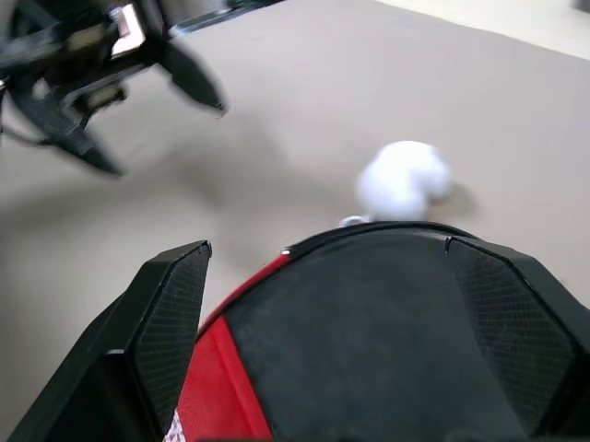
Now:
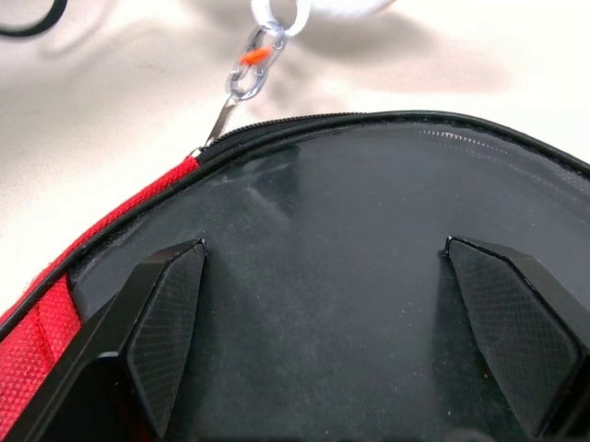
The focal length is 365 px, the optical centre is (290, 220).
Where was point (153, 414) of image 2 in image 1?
on the gripper
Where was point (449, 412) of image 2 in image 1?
out of view
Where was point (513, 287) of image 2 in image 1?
on the gripper
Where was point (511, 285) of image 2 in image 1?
on the gripper
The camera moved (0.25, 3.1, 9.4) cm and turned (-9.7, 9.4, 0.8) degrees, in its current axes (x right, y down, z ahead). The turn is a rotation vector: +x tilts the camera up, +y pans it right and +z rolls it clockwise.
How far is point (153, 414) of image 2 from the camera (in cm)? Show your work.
Match in image 1: it moves with the camera, so can't triangulate
Estimated depth ≈ 6.4 cm
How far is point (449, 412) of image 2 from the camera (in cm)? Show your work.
Match in image 1: out of view, so can't triangulate
Estimated depth ≈ 8.3 cm
